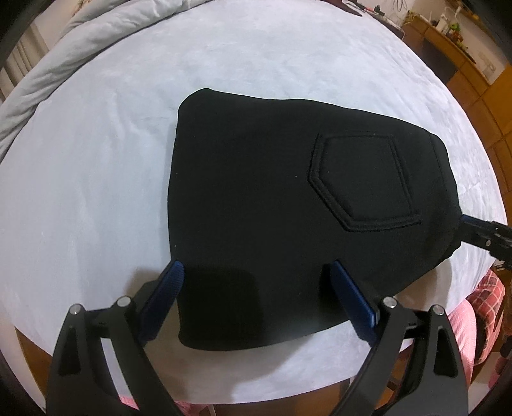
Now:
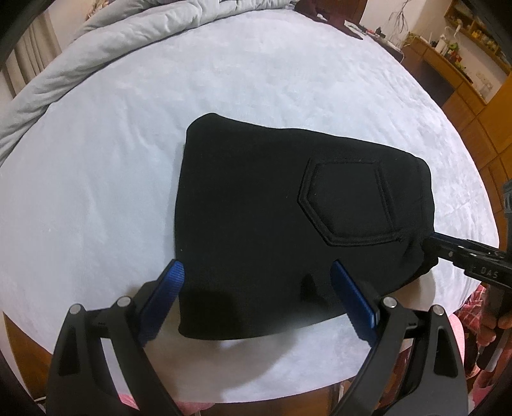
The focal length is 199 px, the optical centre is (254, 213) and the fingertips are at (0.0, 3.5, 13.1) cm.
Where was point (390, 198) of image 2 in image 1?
[409, 177]
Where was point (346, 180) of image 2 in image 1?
[362, 158]
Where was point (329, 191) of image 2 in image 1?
[343, 172]
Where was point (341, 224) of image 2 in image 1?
[359, 206]
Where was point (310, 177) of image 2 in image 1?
[320, 152]
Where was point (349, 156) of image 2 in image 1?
[361, 129]
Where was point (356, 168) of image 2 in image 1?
[371, 143]
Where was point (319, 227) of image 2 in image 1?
[334, 210]
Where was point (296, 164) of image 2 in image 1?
[301, 140]
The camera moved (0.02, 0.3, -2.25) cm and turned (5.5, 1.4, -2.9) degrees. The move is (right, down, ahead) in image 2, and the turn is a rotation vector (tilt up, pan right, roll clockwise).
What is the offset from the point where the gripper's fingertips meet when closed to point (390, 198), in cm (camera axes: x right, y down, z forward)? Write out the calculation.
Match in image 1: (409, 177)
Lens distortion: too large to triangulate
Estimated depth ≈ 15.7 cm
Right of the camera ≈ 13.0 cm
Down from the camera ≈ -1.4 cm
From the fingertips = (right, down, depth) - fingertips = (13.0, -1.4, 15.7) - (0.0, 3.5, 13.1) = (13.0, -4.9, 2.6) cm
If I closed now, would that point be between the fingertips? no
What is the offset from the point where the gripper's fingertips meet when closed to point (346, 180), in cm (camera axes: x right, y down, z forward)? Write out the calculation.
Match in image 1: (362, 158)
Lens distortion: too large to triangulate
Estimated depth ≈ 15.9 cm
Right of the camera ≈ 8.0 cm
Down from the camera ≈ -2.8 cm
From the fingertips = (right, down, depth) - fingertips = (8.0, -2.8, 15.9) - (0.0, 3.5, 13.1) = (8.0, -6.3, 2.8) cm
If I closed now, would that point be between the fingertips? no
